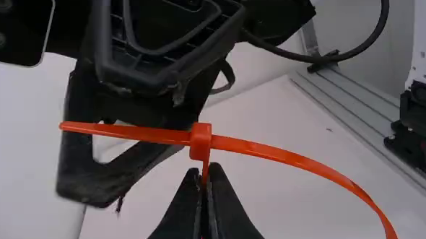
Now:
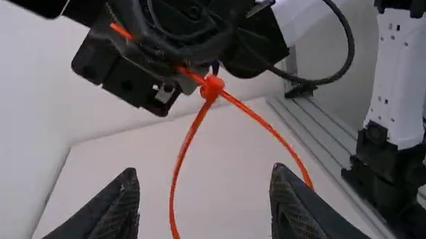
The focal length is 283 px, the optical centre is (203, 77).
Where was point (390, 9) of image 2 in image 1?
out of view
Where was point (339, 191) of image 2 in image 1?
[385, 163]
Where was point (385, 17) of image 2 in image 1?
out of view
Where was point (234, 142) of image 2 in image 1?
[262, 126]
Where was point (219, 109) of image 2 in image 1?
[242, 94]
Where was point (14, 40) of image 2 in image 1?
hidden
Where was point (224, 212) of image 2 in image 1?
[263, 200]
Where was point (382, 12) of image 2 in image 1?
out of view
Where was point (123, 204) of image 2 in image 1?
on the gripper
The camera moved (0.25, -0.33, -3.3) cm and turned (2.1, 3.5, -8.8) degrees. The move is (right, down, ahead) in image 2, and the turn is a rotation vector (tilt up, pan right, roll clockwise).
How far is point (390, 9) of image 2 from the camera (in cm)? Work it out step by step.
In image 1: out of view, so can't triangulate
Estimated depth ≈ 36.0 cm
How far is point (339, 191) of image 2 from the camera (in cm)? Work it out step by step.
In image 1: (385, 163)
Lens distortion: small
With the camera's turn undone = (385, 163) rotated by (-2.1, -3.5, 8.8) degrees = (348, 196)
Shift in x = 348 − 339 = 9 px, too small to triangulate
Estimated depth ≈ 57.8 cm
